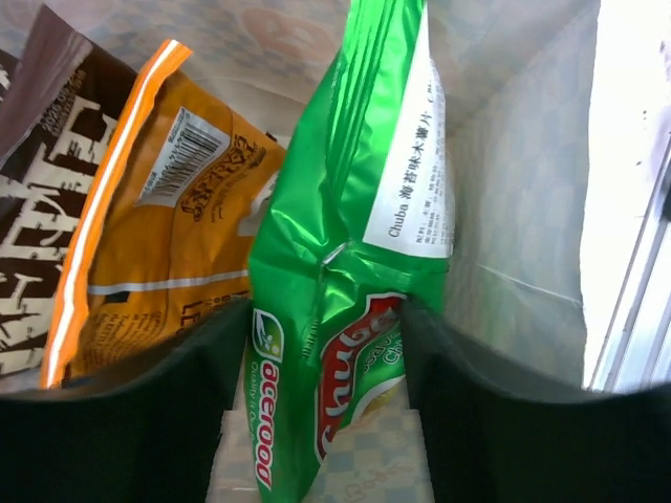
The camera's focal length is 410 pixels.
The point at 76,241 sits 0.131 metres from the camera.
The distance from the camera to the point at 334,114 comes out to 0.115 metres.
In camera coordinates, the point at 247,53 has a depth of 0.236 metres.
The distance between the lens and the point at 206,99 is 0.146 metres.
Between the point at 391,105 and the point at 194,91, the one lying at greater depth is the point at 194,91.
